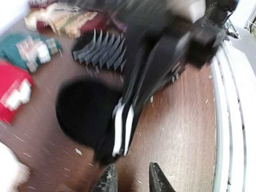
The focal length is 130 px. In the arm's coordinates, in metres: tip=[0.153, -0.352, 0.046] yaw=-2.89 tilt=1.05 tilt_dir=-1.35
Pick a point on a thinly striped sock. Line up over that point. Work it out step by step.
Thinly striped sock: pixel (100, 50)
Where the gripper would land: (131, 172)
Gap right in the picture ≈ -0.054 m
Gap up in the picture ≈ 0.180 m
Picture right, in the arm's axes = (cos(yaw), sin(yaw)) = (cos(-2.89), sin(-2.89)) = (-0.969, -0.249)
Picture up, in the arm's axes = (-sin(yaw), cos(yaw)) = (0.249, -0.969)
Move = gap right × picture right + gap up × picture up = -0.054 × (-0.969, -0.249) + 0.180 × (0.249, -0.969) = (0.097, -0.161) m
Target = tip + move = (0.153, -0.352) + (0.097, -0.161) = (0.250, -0.513) m
Distance to move = √(0.097² + (-0.161)²) = 0.188 m
Lined up before moving (within 0.02 m)? 0.188 ≥ 0.02, so no
